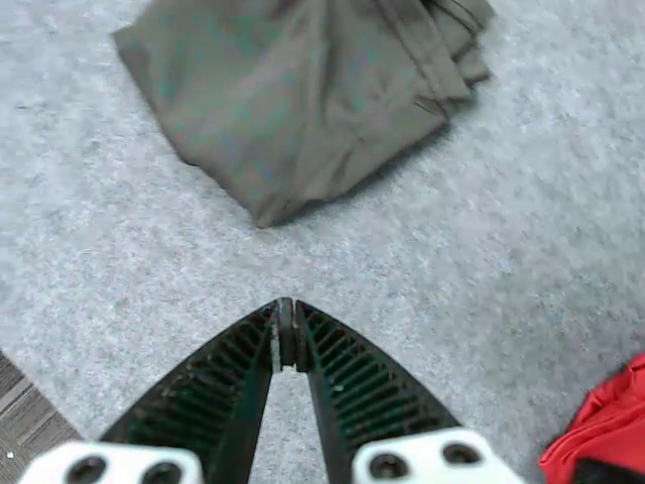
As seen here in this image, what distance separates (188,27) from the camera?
25.7 cm

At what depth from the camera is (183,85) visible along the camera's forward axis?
0.259 m

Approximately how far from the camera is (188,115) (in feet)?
0.843

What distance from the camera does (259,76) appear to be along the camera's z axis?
255mm

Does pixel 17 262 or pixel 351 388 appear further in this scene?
pixel 17 262

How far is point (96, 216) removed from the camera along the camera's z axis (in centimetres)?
30.2

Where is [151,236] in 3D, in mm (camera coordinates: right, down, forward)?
(-103, -1, 299)

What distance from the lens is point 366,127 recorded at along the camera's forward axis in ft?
0.829

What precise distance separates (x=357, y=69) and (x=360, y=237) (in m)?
0.098

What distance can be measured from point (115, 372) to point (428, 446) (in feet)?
0.917

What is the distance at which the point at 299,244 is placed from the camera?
0.288 metres

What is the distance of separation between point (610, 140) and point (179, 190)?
25.9 cm

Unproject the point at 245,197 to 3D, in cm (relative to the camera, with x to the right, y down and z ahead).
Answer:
(-3.7, -2.4, 26.6)

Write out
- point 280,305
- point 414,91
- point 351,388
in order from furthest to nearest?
point 414,91, point 280,305, point 351,388

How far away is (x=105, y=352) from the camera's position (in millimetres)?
306

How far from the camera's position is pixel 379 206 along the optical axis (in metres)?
0.281

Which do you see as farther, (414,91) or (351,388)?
(414,91)

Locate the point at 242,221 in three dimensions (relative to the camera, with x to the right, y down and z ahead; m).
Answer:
(-0.043, -0.011, 0.292)

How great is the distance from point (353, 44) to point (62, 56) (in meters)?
0.189

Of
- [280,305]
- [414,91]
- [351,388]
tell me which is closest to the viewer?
[351,388]

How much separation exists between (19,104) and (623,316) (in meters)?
0.397

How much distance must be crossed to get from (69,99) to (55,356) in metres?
0.170

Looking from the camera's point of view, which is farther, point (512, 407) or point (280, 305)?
point (512, 407)
